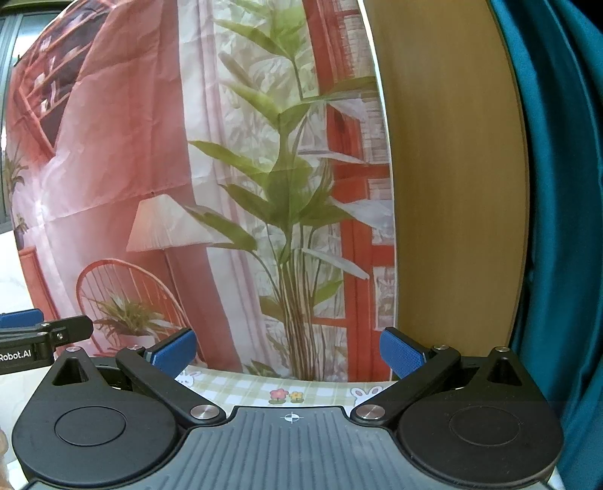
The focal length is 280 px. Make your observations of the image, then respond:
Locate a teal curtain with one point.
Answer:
(565, 226)

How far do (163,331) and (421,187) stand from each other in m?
0.74

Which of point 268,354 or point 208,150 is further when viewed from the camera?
point 268,354

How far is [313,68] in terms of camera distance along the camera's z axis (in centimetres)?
43.4

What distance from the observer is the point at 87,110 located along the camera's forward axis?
51.9cm

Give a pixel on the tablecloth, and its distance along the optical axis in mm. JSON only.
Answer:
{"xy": [286, 392], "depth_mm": 613}

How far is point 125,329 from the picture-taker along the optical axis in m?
0.76

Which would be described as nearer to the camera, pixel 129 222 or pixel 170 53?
pixel 170 53

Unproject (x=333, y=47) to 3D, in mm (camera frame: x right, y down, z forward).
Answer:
(87, -408, 412)

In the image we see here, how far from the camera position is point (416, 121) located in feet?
1.47

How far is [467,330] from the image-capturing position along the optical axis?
1.823 feet

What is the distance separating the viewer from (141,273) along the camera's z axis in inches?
25.67

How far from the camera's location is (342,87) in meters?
0.44

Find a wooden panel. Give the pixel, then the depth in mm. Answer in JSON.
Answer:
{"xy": [452, 189], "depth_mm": 474}

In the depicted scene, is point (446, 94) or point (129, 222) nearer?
point (446, 94)

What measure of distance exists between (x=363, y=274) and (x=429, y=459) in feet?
1.75

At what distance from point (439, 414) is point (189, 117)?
610 mm

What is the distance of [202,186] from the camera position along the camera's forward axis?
54.8 cm

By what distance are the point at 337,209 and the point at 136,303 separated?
1.901 ft

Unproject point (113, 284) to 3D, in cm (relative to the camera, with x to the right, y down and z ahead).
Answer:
(-48.3, 5.4, 68.6)
